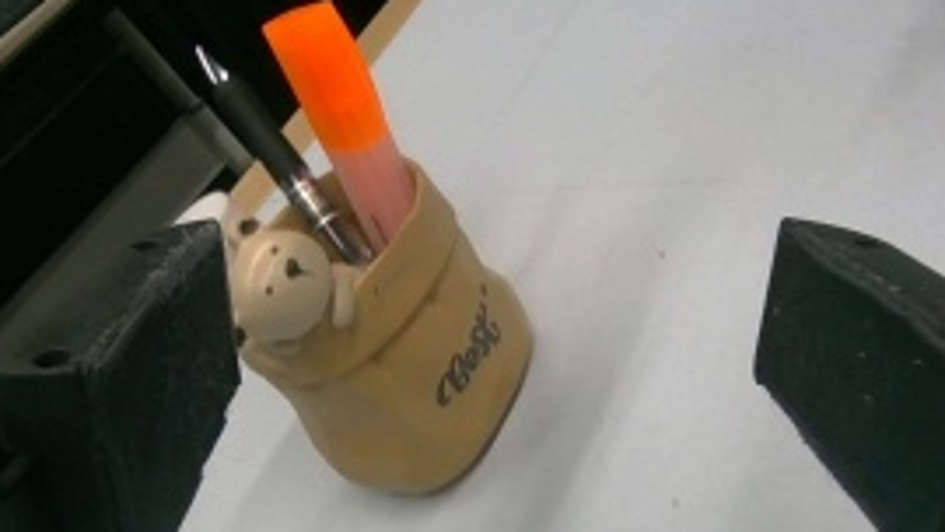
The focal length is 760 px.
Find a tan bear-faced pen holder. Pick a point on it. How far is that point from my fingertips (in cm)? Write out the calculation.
Where the fingertips would meet: at (493, 286), depth ≈ 10.8 cm
Tan bear-faced pen holder: at (400, 383), depth ≈ 21.3 cm
Ahead = object depth - fingertip depth = 21.3 - 10.8 = 10.5 cm
Right of the fingertips ≈ -2.1 cm
Down from the fingertips ≈ 2.2 cm
Distance = √(ahead² + right² + down²) = √(10.5² + (-2.1)² + 2.2²) = 10.9 cm
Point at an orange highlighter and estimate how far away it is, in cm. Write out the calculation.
Position in the image: (313, 40)
Opposite edges: (320, 138), (380, 108)
Size in the image = √((380 - 320)² + (138 - 108)²) = 67 px
Physical size ≈ 1.9 cm
Depth = focal length × physical size / size in the image = 760 × 1.9 / 67 = 21.6 cm
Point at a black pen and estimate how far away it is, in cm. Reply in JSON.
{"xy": [232, 99], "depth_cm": 24.3}
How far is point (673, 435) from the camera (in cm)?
21.4
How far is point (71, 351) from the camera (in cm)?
7.4
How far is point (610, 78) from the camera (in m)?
0.351
